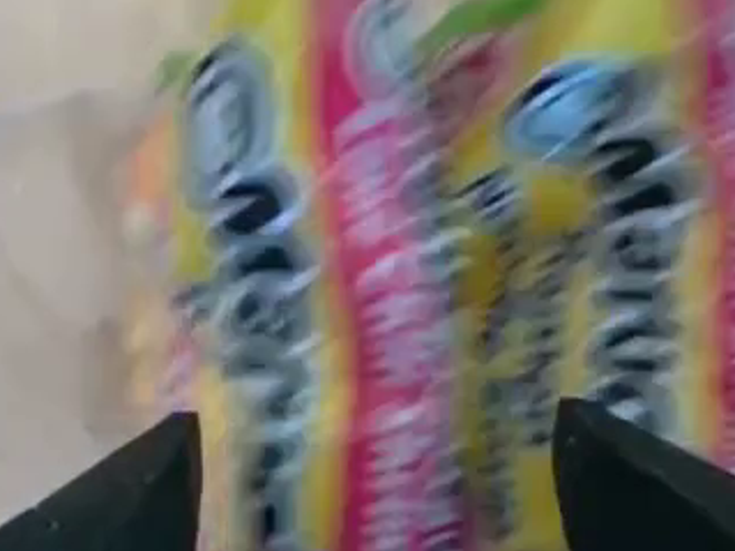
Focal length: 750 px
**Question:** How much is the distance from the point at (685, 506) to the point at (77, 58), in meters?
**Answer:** 0.172

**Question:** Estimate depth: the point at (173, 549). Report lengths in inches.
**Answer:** 3.2

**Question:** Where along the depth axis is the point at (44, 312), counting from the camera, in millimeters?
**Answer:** 186

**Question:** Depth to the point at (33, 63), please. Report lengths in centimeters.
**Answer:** 18.5

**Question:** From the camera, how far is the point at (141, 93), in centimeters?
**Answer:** 18.8

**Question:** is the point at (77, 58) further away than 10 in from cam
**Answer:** no

